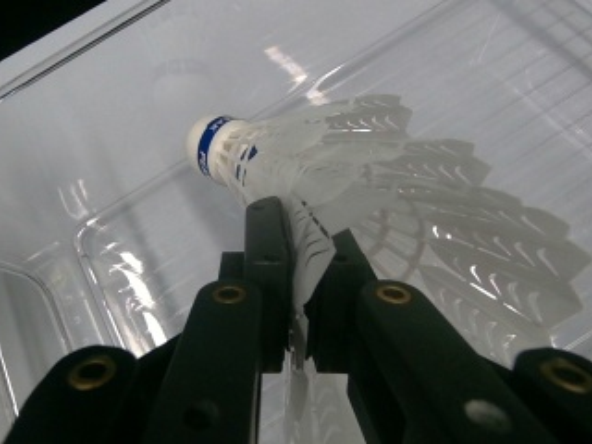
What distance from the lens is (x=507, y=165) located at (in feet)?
0.543

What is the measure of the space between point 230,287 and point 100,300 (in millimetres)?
116

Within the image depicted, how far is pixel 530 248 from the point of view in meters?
0.147

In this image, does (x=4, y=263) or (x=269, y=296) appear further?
(x=4, y=263)

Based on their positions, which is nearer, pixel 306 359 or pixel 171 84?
pixel 306 359

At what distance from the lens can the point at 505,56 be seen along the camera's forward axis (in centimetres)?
18.3

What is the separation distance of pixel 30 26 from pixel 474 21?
9.79 inches

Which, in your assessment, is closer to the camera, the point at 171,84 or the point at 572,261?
the point at 572,261

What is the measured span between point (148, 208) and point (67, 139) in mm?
64

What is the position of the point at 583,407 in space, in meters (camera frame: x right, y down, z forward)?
(0.036, 0.023, 0.054)

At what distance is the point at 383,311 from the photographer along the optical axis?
2.69 inches

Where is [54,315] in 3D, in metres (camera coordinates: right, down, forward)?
(-0.104, 0.040, 0.163)

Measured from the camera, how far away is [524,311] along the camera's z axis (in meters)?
0.138

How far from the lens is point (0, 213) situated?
181 mm

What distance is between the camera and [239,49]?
0.201 metres

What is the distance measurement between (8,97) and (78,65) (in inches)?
1.70

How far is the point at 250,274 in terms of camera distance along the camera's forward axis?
3.08 inches
